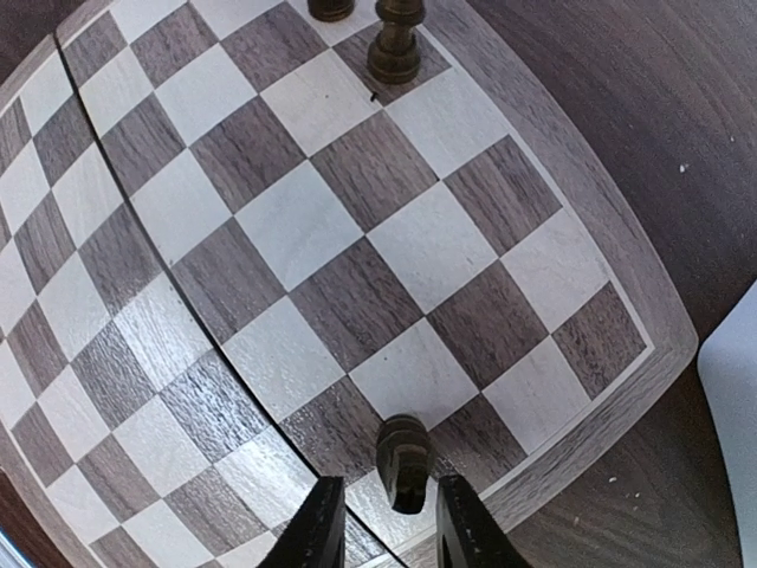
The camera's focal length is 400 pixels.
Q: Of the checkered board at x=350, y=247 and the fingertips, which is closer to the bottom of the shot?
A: the fingertips
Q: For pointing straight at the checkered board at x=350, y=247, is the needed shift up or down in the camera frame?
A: up
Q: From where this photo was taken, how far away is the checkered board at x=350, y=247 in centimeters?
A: 12.1
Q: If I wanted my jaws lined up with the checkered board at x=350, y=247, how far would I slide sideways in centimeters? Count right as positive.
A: -1.2
